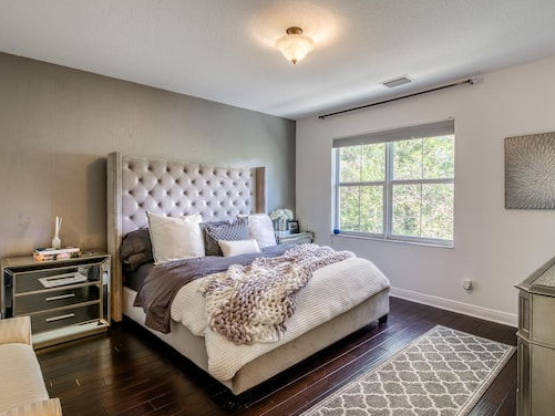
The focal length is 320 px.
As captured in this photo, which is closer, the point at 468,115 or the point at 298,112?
the point at 468,115

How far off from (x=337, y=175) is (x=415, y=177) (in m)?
1.20

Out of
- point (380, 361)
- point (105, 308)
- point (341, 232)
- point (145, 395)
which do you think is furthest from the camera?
point (341, 232)

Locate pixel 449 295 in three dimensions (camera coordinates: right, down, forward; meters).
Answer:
(1.97, 1.01, 3.68)

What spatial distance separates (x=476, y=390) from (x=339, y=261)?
1331mm

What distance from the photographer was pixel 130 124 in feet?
11.7

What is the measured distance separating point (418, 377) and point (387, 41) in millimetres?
2590

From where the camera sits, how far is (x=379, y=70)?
319 cm

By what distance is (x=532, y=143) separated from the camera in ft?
9.91

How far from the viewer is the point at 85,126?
3277 mm

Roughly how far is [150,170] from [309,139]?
2.59 meters

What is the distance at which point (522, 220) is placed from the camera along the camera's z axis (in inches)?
124

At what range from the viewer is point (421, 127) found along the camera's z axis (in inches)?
151

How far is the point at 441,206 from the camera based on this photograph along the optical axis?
12.5 feet

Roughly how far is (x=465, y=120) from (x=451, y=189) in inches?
31.0

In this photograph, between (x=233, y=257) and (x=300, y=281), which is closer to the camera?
(x=300, y=281)

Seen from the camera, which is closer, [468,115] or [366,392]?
[366,392]

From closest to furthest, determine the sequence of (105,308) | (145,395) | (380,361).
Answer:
(145,395) < (380,361) < (105,308)

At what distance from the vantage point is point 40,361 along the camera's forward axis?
2.53 meters

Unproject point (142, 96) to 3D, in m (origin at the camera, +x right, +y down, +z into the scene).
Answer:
(-1.54, -1.27, 3.65)

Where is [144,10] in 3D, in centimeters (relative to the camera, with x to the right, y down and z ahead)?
(-90, -134, 216)

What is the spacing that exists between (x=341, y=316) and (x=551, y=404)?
162cm

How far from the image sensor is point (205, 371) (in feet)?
7.60
